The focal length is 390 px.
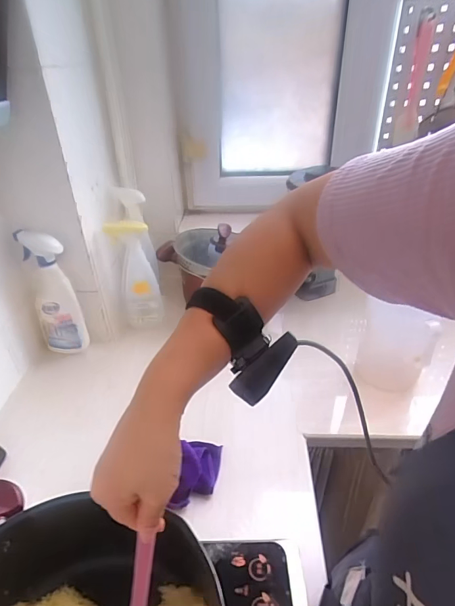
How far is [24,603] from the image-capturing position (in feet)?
1.277

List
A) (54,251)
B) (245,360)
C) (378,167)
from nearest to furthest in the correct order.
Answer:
(378,167), (245,360), (54,251)

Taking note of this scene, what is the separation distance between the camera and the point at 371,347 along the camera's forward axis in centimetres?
78.1

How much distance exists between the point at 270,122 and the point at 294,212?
104.6cm

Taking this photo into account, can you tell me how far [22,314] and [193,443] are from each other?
1.525 ft

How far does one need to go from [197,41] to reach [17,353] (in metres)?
0.779

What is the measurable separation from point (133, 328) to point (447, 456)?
802 mm

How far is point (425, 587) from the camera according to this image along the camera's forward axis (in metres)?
0.213

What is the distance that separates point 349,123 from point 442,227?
3.541 ft

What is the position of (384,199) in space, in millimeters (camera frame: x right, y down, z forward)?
(104, -69, 265)

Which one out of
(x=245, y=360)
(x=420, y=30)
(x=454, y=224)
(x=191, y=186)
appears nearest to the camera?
(x=454, y=224)

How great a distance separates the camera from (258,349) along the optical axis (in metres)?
0.344

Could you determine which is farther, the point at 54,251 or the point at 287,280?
the point at 54,251

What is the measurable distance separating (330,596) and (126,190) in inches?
33.01

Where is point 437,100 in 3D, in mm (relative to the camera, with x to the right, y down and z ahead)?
(500, -482, 956)

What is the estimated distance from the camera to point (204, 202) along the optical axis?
1.279m

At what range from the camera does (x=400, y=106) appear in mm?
1001

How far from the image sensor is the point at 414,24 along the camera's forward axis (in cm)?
89.2

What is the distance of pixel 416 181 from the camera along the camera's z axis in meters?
0.246

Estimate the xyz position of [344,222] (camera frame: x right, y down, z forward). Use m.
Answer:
(0.085, -0.058, 0.289)

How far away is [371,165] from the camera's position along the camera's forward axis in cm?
28.7

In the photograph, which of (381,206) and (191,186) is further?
(191,186)

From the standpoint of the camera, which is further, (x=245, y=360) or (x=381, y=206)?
(x=245, y=360)
